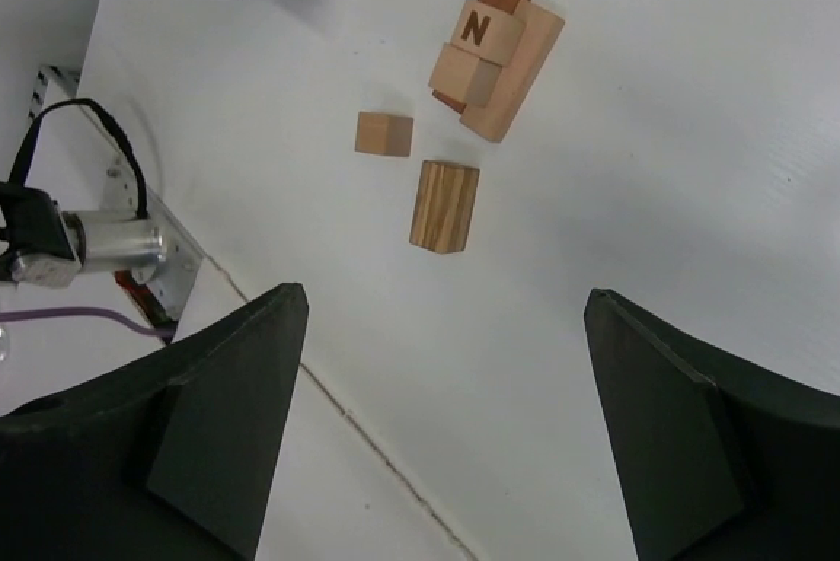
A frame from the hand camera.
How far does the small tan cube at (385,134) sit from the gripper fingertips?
27.6 cm.
